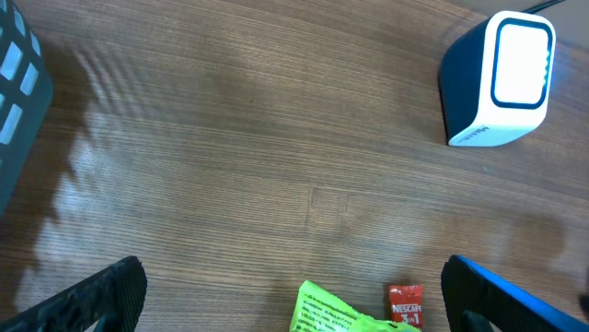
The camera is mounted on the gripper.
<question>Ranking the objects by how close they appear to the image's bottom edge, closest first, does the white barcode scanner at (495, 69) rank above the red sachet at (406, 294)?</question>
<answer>No.</answer>
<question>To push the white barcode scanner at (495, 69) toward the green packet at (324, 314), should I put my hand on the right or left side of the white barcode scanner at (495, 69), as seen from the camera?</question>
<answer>Right.</answer>
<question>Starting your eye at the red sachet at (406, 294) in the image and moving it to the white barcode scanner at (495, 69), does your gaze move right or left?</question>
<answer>Right.</answer>
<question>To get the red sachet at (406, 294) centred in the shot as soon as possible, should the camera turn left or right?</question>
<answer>Right.</answer>
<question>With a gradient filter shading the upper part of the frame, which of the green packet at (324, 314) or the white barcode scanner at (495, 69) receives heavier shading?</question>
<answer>The white barcode scanner.</answer>
